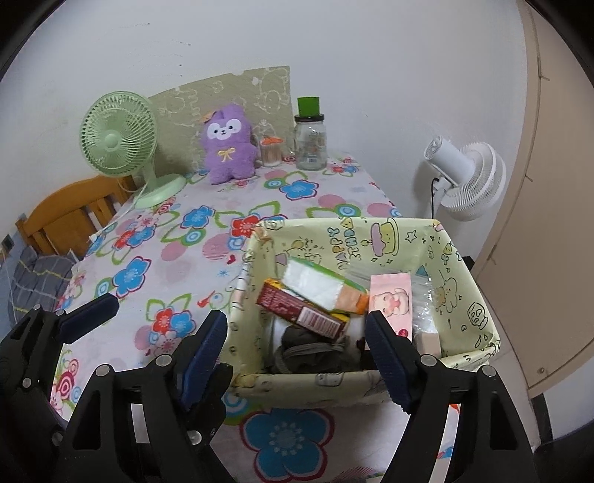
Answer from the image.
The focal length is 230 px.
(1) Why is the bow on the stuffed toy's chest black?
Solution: The bow on the stuffed toy's chest is actually yellowish, not black.
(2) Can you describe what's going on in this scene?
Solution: A table with a colorful flowered cover holds a pale yellow cartoon-print basket filled with small boxes, packages and something dark. Behind it are a green fan, a purple plush toy and a glass jar with a green top, with a white fan off to the right. Black gripper parts reach in from the bottom of the view, and a wooden chair stands at the left.
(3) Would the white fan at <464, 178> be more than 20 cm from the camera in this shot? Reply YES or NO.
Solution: YES
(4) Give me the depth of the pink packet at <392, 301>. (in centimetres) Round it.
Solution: Depth: 18 cm.
